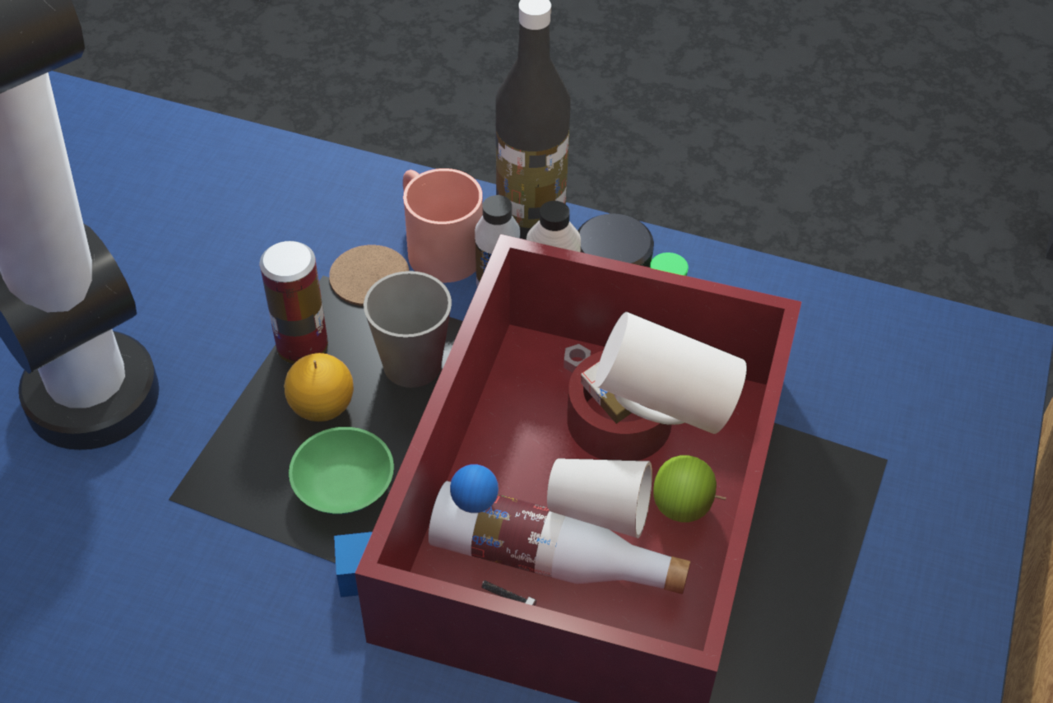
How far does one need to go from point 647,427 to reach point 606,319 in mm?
142

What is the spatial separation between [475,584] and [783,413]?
362 millimetres

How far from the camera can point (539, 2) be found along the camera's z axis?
1.32 m

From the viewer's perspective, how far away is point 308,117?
291.6cm

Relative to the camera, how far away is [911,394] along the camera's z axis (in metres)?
1.41

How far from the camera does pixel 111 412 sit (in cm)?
133.7

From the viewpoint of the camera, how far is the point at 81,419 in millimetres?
1331

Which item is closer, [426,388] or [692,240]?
[426,388]

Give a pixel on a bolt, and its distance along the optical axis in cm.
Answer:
(507, 593), 124.3 cm

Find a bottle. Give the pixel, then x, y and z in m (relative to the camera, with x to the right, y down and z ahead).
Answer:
[532,123], at (0.006, -0.226, 1.380)

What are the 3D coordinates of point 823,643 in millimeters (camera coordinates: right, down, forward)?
(263, 257, 1228)

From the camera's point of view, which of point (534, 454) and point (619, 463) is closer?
point (619, 463)

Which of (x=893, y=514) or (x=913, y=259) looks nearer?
(x=893, y=514)

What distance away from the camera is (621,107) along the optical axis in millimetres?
2947

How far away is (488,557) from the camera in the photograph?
1.25 m

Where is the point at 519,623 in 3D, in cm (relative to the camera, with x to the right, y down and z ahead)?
(-0.6, 21.8, 111.5)

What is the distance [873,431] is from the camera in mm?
1376

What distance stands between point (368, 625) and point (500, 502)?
0.521ft

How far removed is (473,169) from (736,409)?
1530 mm
